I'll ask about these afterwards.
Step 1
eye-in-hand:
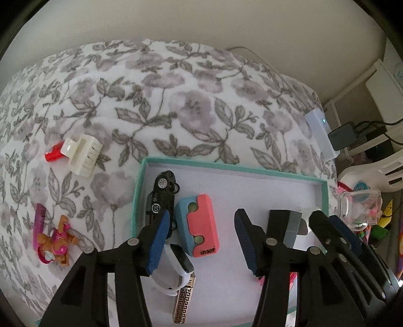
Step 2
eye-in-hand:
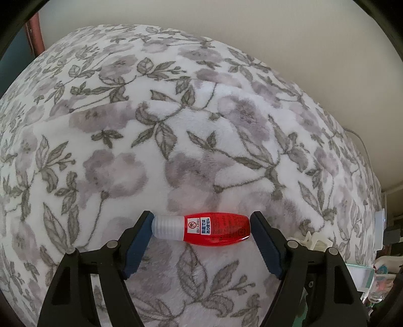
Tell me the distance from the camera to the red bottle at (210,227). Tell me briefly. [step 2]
106 millimeters, roughly.
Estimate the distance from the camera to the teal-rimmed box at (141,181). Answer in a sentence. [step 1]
Its depth is about 159 millimeters.
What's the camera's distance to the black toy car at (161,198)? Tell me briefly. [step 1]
151 millimeters or so.
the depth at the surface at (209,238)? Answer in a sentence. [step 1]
It's roughly 159 millimeters from the lens.
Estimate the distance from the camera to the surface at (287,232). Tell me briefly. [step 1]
Depth: 157 millimeters.
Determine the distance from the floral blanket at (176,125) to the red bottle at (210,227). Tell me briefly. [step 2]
Around 99 millimeters, point to point.
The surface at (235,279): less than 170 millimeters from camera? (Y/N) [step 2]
Y.
